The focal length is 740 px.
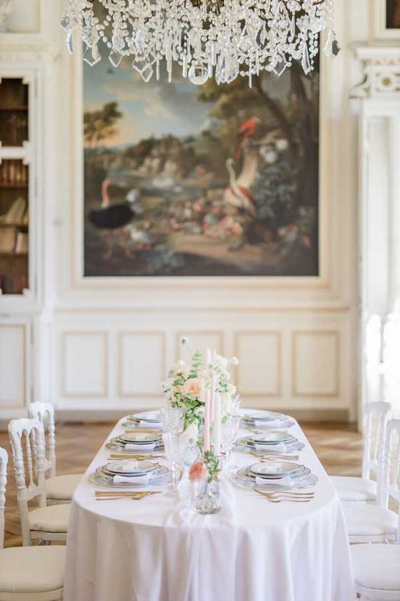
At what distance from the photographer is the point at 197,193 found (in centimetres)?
698

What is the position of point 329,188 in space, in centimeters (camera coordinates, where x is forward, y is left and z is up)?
(699, -123, 106)

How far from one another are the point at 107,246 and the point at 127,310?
0.64 metres

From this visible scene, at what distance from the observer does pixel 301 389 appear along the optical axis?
279 inches

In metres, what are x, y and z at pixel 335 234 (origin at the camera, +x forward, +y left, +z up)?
(7.02, -1.29, 0.63)

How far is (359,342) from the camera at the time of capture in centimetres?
695

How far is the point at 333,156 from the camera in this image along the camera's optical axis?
698 centimetres

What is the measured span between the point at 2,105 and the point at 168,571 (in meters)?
5.45

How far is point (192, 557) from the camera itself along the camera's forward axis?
2082mm

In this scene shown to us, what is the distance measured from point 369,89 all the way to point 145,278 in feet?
8.93

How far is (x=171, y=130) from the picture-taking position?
6.93 metres

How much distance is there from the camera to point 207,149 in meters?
6.94

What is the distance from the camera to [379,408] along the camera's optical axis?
11.5ft

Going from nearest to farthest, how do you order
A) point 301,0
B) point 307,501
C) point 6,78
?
point 307,501, point 301,0, point 6,78

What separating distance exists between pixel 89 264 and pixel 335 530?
500 cm

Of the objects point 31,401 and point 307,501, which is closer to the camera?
point 307,501

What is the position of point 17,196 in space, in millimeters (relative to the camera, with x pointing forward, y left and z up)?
(6684, 1656, 938)

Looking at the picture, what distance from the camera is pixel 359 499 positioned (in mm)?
3371

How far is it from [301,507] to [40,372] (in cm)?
474

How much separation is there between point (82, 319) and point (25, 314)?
0.61m

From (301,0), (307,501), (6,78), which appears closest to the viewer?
(307,501)

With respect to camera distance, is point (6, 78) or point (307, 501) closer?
point (307, 501)
